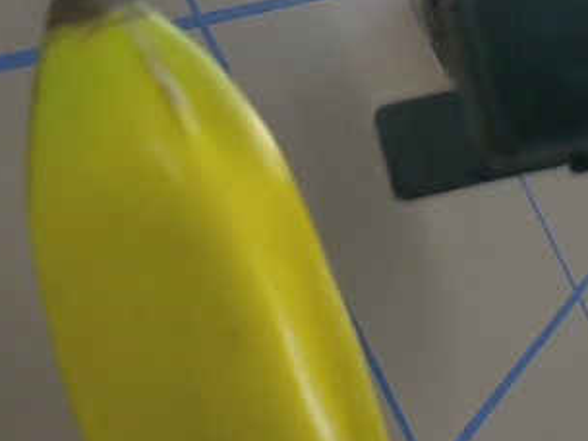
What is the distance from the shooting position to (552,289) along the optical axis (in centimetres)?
98.6

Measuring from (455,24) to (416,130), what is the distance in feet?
0.110

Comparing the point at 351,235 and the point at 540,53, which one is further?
the point at 351,235

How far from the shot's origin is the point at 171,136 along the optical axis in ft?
0.401

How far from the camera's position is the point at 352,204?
2.481ft

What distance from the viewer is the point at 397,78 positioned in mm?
889

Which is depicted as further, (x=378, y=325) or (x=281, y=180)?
(x=378, y=325)

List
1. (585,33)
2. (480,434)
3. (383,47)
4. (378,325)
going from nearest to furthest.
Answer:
1. (585,33)
2. (378,325)
3. (480,434)
4. (383,47)

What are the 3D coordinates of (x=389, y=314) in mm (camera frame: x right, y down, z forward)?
(78, 77, 742)

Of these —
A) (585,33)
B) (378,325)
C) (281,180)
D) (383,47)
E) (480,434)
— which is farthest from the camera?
(383,47)

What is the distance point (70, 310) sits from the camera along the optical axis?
124 mm

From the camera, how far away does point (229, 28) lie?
2.332ft

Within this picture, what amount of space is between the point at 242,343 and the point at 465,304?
0.742 metres

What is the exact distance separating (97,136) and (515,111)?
0.182 feet

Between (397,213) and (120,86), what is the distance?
27.08 inches

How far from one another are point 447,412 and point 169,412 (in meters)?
0.667

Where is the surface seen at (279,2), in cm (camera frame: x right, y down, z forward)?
(-1.3, -18.8, 77.8)

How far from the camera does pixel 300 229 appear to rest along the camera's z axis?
0.137 meters

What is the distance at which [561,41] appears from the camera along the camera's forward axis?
0.114m

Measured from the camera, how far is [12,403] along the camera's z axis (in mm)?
459

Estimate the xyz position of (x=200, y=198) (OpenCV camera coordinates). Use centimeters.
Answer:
(-1.3, -0.3, 12.0)

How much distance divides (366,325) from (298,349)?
1.960ft

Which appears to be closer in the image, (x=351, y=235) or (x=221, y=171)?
(x=221, y=171)
